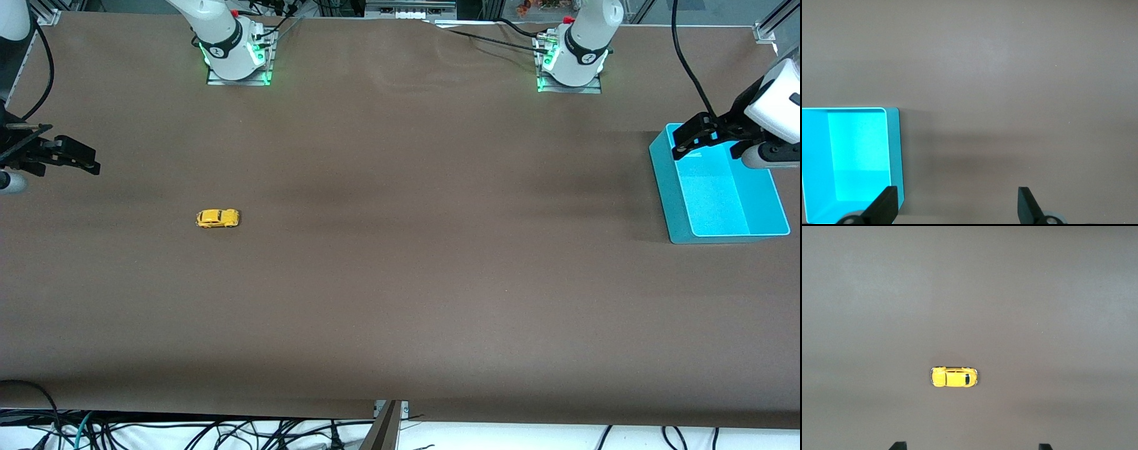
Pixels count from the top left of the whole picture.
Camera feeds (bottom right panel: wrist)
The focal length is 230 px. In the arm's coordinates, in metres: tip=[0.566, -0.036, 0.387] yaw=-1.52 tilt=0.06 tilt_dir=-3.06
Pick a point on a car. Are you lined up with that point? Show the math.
Car: pixel (953, 377)
Going straight down, the gripper lands at: (983, 363)
Gap right in the image: about -0.065 m
Gap up in the image: about -0.027 m
Image right, in the arm's axes = (cos(yaw), sin(yaw)) = (cos(-1.52), sin(-1.52)) = (0.051, -0.999)
Image up, in the arm's axes = (-sin(yaw), cos(yaw)) = (0.999, 0.051)
Move = gap right * image right + gap up * image up = -0.065 * (0.051, -0.999) + (-0.027) * (0.999, 0.051) = (-0.030, 0.064) m
Goal = tip + move = (0.566, -0.036) + (-0.030, 0.064) = (0.536, 0.028) m
Distance to move = sqrt((-0.030)^2 + 0.064^2) = 0.071 m
Lined up (within 0.02 m)? 0.071 >= 0.02, so no
